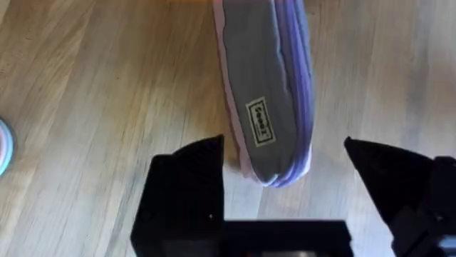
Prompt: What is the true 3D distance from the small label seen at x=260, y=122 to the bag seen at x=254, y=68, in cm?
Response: Approximately 4.4 centimetres.

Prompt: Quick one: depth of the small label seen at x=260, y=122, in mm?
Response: About 212 millimetres from the camera.

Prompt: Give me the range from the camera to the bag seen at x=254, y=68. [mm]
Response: Maybe 212 millimetres.

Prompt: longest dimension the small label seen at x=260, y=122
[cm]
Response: Roughly 3.8 centimetres.

